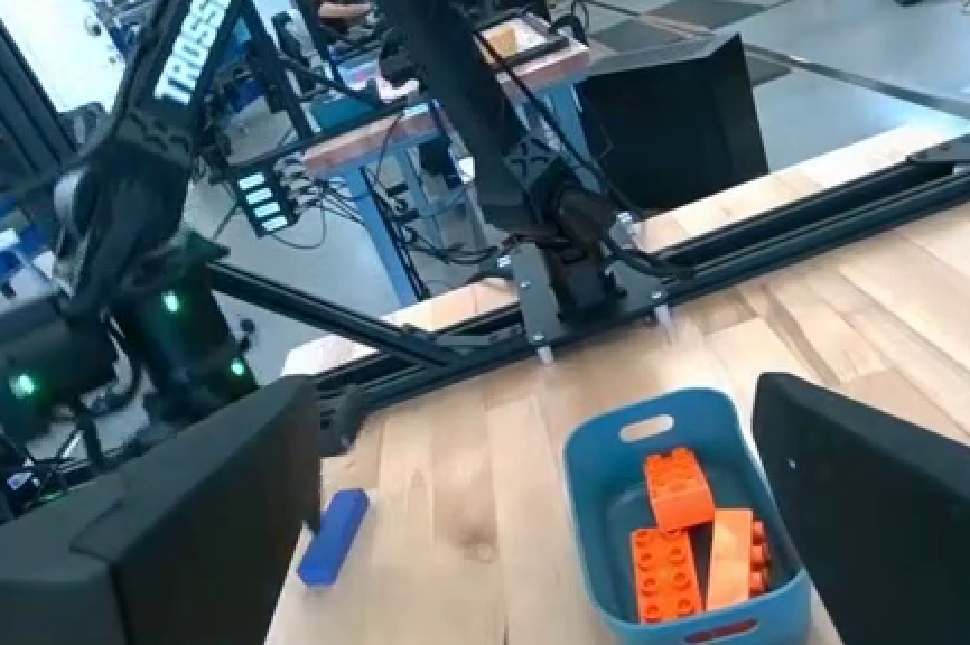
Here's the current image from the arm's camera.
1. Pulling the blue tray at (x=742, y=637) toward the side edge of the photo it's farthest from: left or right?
left
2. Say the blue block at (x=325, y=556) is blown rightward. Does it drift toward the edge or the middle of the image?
the middle
